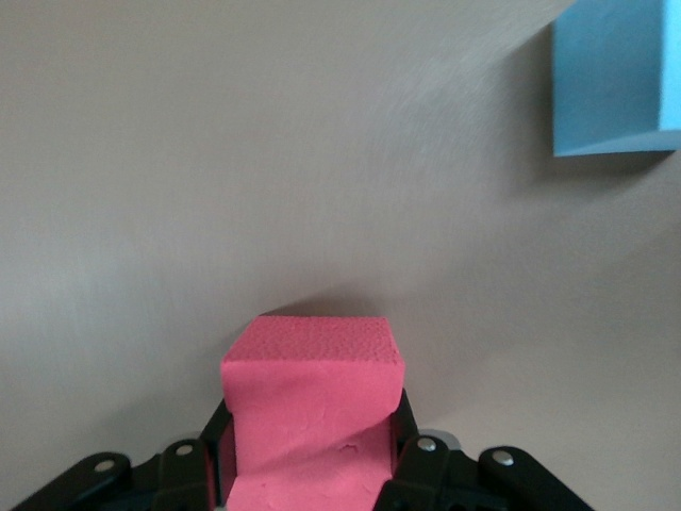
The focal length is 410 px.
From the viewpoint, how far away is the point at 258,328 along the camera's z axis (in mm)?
165

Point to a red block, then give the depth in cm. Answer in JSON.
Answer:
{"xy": [311, 395], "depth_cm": 13.5}

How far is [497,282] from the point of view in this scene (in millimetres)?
193

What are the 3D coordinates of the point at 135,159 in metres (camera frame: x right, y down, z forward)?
(-0.092, -0.044, 0.182)

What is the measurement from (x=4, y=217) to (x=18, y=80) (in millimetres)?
60

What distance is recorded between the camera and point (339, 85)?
0.181 meters

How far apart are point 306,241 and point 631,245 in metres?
0.153

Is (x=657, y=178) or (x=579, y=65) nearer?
(x=579, y=65)

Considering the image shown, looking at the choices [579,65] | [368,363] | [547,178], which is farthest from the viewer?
[547,178]

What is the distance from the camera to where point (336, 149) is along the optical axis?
184mm

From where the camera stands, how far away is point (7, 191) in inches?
7.17

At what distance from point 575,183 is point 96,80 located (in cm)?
21.9

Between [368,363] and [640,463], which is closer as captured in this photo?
[368,363]

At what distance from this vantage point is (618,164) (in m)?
0.187

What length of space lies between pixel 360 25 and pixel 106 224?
0.143 meters

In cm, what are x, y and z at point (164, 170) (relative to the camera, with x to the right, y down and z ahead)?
(-8.0, -3.9, 18.3)

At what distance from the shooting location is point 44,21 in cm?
17.5

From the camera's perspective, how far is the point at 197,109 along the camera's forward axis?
0.592 feet
